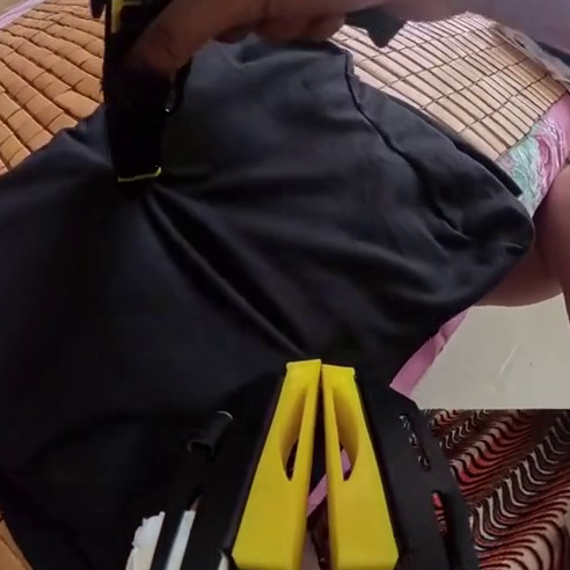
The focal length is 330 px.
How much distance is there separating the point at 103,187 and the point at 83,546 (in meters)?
0.20

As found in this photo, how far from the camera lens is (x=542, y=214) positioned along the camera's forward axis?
10.71 inches

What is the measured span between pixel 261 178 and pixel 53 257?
0.13 meters

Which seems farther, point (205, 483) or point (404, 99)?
point (404, 99)

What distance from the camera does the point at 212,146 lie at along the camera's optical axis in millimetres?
197

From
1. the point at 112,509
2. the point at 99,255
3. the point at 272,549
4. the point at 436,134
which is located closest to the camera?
the point at 272,549

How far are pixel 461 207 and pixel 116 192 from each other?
0.715 feet

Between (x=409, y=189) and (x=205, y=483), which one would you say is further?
(x=409, y=189)

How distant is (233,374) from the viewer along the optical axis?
5.90 inches

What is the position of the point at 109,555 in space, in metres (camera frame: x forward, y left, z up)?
(0.109, 0.092, -0.123)

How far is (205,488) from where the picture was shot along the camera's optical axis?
6.7 cm

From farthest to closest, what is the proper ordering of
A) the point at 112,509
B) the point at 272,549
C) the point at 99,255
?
the point at 99,255 → the point at 112,509 → the point at 272,549

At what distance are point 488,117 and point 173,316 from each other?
0.32m

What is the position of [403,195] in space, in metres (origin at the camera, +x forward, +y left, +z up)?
(0.196, -0.072, 0.059)

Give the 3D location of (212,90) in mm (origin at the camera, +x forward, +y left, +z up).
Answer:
(216, 53, 140)

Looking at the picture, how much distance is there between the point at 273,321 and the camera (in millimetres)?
161

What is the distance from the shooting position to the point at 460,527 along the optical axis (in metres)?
0.05

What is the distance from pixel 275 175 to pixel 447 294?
124 millimetres

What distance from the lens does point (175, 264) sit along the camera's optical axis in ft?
0.55

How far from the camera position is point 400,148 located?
0.21 meters

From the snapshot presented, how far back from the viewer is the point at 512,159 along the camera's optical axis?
0.24m

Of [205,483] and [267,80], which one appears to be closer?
[205,483]
